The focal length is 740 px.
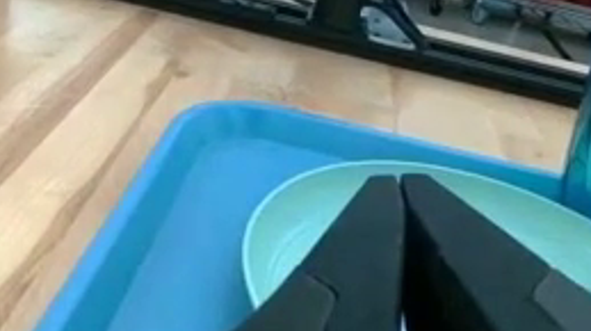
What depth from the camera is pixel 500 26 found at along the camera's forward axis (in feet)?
11.66

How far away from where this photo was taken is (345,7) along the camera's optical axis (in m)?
0.72

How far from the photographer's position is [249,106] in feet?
1.69

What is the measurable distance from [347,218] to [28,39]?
558mm

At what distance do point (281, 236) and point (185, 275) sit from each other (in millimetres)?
51

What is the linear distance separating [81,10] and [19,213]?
0.34m

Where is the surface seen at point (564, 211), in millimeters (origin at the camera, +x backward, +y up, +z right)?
(-438, -26, 160)

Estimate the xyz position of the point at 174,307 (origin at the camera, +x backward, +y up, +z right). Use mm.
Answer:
(-351, -64, -55)

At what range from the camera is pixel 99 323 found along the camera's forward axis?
0.33 meters

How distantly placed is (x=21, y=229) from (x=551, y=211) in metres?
0.30

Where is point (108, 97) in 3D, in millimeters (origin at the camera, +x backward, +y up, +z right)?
(-536, 51, -135)

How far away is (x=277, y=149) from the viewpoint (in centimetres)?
51.4

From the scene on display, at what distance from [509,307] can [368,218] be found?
0.03m

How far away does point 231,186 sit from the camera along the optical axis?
458mm

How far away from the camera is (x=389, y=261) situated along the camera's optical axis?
0.08m

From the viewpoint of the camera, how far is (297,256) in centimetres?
38.6

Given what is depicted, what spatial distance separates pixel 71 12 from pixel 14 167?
0.939 feet

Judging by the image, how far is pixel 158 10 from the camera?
0.73 meters
